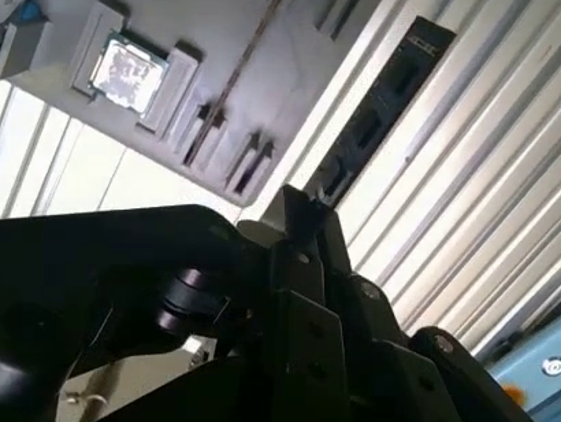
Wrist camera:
### Say which is nearer to the lens: the spot at pixel (257, 92) or the spot at pixel (439, 354). Tell me briefly.
The closer one is the spot at pixel (439, 354).

### Say which is nearer to the lens: the spot at pixel (401, 303) or the ram at (251, 37). Tell me briefly.
The closer one is the ram at (251, 37).

### Say which is nearer to the lens: the spot at pixel (314, 150) or the spot at pixel (123, 328). Tell me briefly.
The closer one is the spot at pixel (123, 328).

### How far is the spot at pixel (400, 148) from where the picture was taken? I need it in centimetres. Tell me briefly.
Roughly 35.2 centimeters.

### How far back from the lens is the spot at pixel (522, 256)? I need it in centimetres. Tell me briefly.
Close to 38.0 centimeters.

